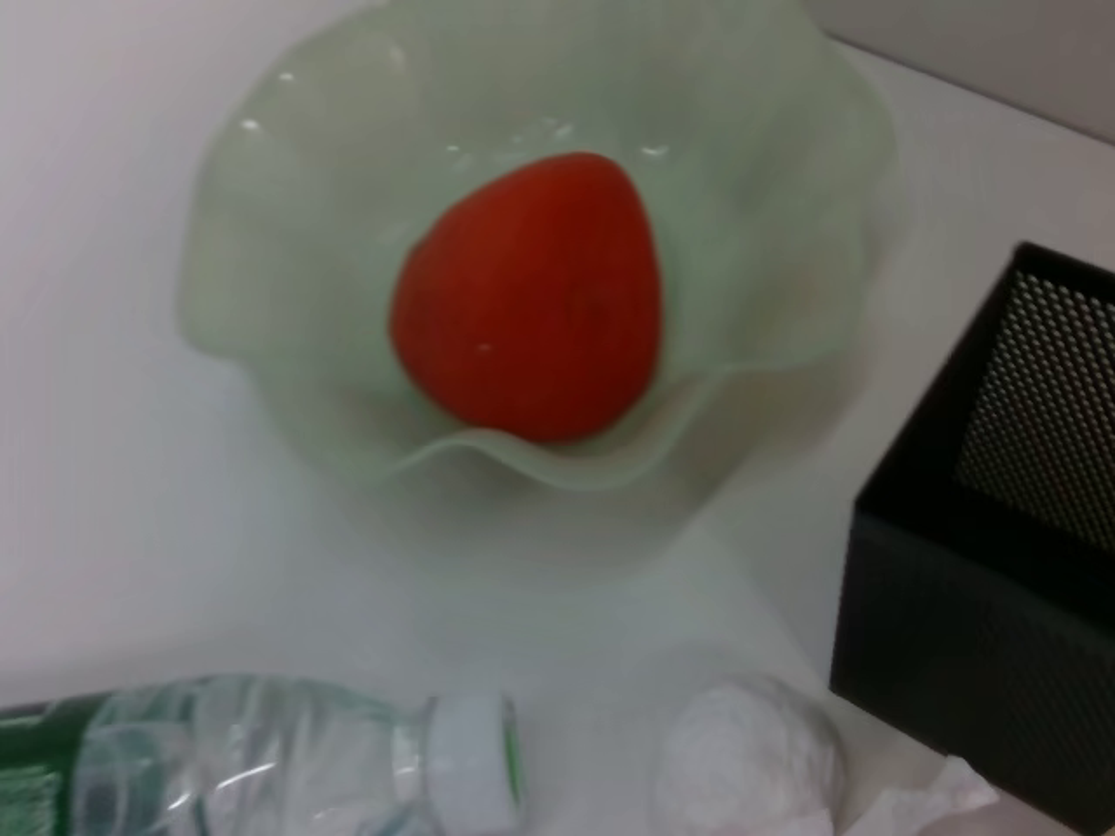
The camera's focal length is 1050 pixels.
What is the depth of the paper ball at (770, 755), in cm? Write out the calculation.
Actual size ≈ 4.6 cm
Endpoints: (659, 755), (842, 755)
Size in pixels = 842 - 659 = 183 px
Depth = focal length × actual size / size in pixels = 1050 × 4.6 / 183 = 26.4 cm
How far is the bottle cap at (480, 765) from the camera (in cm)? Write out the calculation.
Actual size ≈ 2.2 cm
Endpoints: (425, 765), (518, 765)
Size in pixels = 518 - 425 = 93 px
Depth = focal length × actual size / size in pixels = 1050 × 2.2 / 93 = 24.8 cm
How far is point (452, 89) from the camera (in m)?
0.39
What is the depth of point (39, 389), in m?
0.38
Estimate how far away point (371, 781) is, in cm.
24.9
